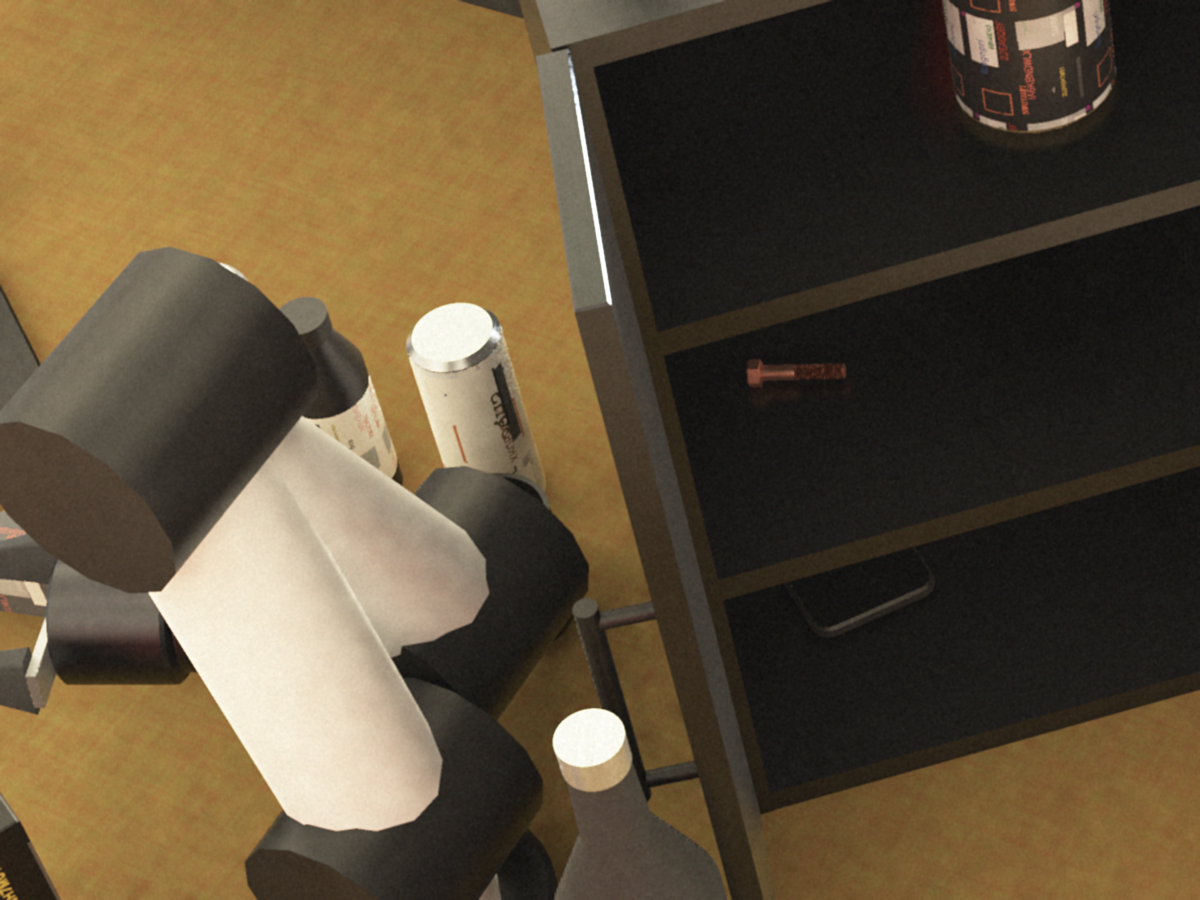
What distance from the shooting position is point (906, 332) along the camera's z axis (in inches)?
64.26

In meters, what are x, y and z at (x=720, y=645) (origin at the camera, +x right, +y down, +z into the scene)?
(0.059, 0.095, 1.573)

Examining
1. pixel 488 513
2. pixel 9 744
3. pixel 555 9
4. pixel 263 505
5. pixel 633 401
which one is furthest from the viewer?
pixel 9 744

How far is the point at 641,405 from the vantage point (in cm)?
127.2

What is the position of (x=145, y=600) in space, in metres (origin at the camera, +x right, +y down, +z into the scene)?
(-0.231, 0.076, 1.640)

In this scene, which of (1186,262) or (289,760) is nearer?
(289,760)

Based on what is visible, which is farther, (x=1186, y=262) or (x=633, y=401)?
(x=1186, y=262)

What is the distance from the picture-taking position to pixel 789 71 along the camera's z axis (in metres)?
1.53

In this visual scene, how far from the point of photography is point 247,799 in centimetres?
174.1

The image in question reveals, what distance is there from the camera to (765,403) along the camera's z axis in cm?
161.6

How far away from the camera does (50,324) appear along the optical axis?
2040mm

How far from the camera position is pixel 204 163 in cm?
212.2

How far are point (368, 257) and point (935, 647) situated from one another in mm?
508

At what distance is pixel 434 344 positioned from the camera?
69.38 inches

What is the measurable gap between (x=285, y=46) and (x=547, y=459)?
1.511 feet

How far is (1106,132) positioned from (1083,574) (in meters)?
0.34

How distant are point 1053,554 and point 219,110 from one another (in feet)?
2.34
